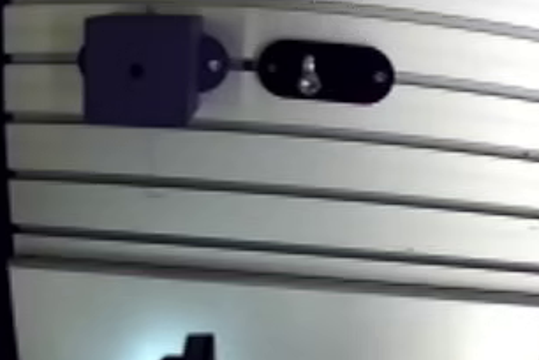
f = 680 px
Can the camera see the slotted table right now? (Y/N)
Y.
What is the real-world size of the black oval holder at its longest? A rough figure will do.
111 mm.
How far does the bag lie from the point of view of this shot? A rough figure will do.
I can't find the bag in this picture.
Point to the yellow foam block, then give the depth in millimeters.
There isn't a yellow foam block in this view.
